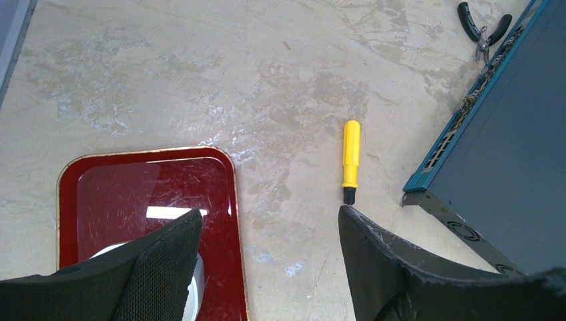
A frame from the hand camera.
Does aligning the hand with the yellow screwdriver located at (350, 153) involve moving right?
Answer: yes
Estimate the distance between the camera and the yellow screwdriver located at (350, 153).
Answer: 333 millimetres
